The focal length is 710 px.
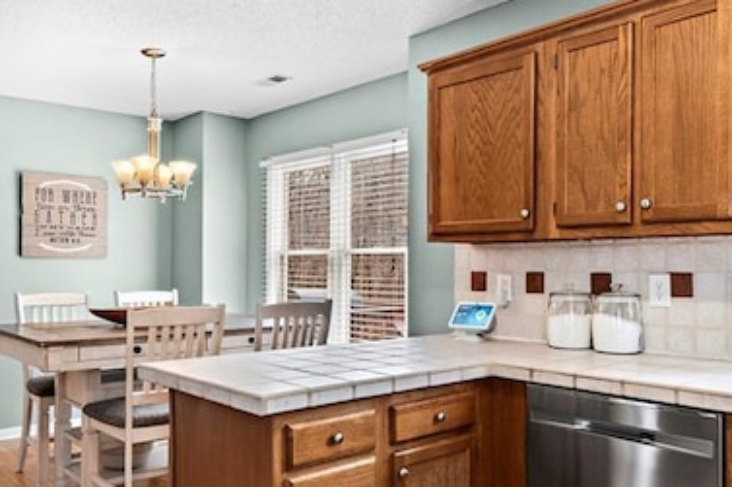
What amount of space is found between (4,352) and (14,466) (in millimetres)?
982

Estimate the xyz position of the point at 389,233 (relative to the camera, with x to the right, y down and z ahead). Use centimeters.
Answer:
(14, -6, 459)

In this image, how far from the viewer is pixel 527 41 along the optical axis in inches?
109

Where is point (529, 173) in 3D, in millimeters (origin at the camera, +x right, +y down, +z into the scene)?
(611, -260, 2739)

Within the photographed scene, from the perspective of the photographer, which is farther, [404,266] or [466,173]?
[404,266]

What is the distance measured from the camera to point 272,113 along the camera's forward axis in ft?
18.2

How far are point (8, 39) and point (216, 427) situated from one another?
9.22ft

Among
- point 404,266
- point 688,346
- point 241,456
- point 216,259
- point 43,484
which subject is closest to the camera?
point 241,456

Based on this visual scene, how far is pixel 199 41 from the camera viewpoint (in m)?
3.88

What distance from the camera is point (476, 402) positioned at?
95.1 inches

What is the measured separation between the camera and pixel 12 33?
3663mm

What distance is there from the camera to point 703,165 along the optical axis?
2.28 meters

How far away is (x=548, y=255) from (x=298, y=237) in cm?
259

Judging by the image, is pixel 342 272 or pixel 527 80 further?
pixel 342 272

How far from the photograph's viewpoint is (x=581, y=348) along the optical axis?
278cm

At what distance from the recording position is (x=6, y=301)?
4944 millimetres

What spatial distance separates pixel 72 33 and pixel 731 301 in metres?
3.29

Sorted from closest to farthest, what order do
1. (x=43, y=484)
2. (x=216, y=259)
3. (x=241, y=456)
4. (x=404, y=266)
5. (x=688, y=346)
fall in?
(x=241, y=456)
(x=688, y=346)
(x=43, y=484)
(x=404, y=266)
(x=216, y=259)

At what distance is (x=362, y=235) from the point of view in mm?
4780

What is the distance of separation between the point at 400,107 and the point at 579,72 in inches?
79.7

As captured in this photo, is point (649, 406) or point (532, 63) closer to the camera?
point (649, 406)

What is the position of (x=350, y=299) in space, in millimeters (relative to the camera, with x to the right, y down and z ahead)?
(-111, 390, 4855)

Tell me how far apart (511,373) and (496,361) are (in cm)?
7
